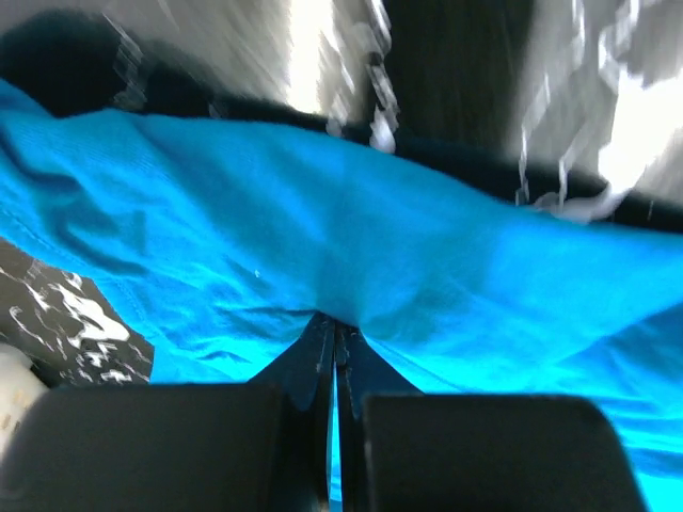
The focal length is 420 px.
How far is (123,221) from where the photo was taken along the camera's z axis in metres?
0.118

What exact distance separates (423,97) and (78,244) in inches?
4.23

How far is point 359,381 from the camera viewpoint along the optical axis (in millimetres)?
81

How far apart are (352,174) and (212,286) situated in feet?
0.210

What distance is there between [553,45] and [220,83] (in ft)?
0.225

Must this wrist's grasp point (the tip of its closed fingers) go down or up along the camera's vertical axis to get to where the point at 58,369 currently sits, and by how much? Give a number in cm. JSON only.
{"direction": "down", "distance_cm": 4.6}

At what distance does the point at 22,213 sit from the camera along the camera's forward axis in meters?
0.116

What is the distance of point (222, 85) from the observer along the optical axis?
3.67 inches

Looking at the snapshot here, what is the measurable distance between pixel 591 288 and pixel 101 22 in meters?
0.129

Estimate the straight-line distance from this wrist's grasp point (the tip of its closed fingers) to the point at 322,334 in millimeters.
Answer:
38

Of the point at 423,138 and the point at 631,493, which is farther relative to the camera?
the point at 423,138

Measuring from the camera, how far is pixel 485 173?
0.098m

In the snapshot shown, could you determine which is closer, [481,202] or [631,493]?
[631,493]

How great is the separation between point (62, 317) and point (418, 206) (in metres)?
0.181

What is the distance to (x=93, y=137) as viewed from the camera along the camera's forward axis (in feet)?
0.326

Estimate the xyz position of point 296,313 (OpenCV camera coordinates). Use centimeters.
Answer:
(-1.5, 1.7, 13.6)

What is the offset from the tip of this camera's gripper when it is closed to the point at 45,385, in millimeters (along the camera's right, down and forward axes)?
(-193, 63, 120)

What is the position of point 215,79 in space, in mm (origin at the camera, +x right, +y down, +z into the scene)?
(-29, -40, 93)

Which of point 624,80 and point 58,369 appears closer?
point 624,80

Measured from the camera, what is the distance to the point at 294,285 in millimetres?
124

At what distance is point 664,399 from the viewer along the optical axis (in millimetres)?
124

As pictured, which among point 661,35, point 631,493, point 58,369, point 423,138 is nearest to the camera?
point 631,493

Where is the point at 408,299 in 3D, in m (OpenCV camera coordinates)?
(0.019, 0.011, 0.119)

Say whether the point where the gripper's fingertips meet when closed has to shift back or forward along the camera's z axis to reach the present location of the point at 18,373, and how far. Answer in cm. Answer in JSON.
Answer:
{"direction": "forward", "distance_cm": 7.6}

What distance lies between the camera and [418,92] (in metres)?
0.086

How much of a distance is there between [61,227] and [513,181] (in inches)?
4.91

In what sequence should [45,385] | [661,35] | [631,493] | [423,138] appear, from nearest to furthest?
[631,493] < [661,35] < [423,138] < [45,385]
